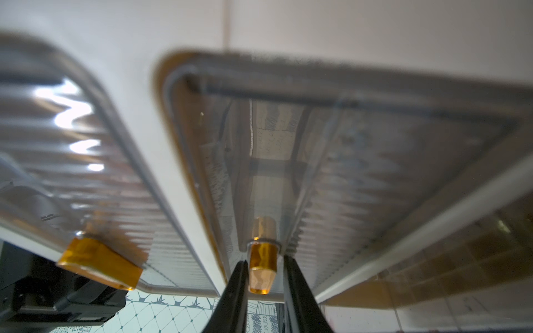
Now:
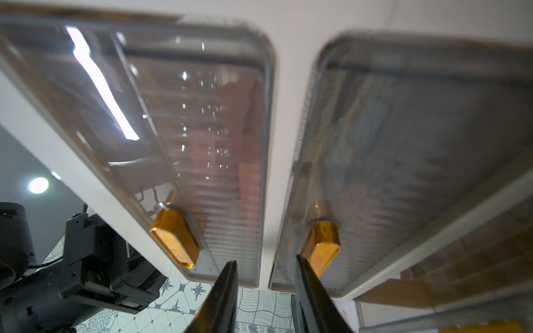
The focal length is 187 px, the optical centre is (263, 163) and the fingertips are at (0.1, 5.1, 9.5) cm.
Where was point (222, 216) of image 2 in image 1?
[150, 238]
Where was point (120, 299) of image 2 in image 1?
[74, 316]
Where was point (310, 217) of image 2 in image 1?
[251, 236]
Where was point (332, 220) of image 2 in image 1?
[272, 241]
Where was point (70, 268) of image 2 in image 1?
[2, 293]
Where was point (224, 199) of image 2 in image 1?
[143, 224]
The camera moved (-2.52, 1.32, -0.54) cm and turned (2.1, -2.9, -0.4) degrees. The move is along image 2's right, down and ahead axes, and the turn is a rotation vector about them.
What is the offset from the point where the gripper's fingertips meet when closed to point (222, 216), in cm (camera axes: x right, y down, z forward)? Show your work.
In image 1: (150, 238)
Lens distortion: small
With the camera's turn undone = (150, 238) rotated by (-2.1, 2.9, 0.4) degrees = (160, 243)
Disparity in x = 160 - 222 = -62 px
Pixels from centre = 160 - 263 = -103 px
Depth = (focal length × move right - pixels from centre × move ahead) / disparity = (187 × (-2.52) - (-103) × (-0.54)) / (-62) = (-471.24 - 55.62) / (-62) = -526.86 / (-62) = 8.5 cm
Right of the camera ≈ -1.9 cm
Down from the camera ≈ 2.2 cm
Offset = (right, down, depth) - fingertips = (-1.9, 2.2, 8.5) - (0.1, 5.1, 9.5) = (-2.0, -2.9, -1.0) cm
Would closing now pinch that exact spot? no
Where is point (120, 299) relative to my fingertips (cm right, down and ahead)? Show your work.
In image 1: (74, 316)
Lens distortion: small
With the camera's turn undone = (74, 316) rotated by (-2.1, 2.9, 0.4) degrees = (86, 319)
Disparity in x = 86 - 120 = -34 px
Pixels from centre = 86 - 263 = -177 px
Depth = (focal length × move right - pixels from centre × move ahead) / disparity = (187 × (-2.52) - (-177) × (-0.54)) / (-34) = (-471.24 - 95.58) / (-34) = -566.82 / (-34) = 16.7 cm
Right of the camera ≈ -12.8 cm
Down from the camera ≈ 11.4 cm
Offset = (right, down, depth) - fingertips = (-12.8, 11.4, 16.7) - (0.1, 5.1, 9.5) = (-12.9, 6.3, 7.2) cm
Would closing now pinch that exact spot? no
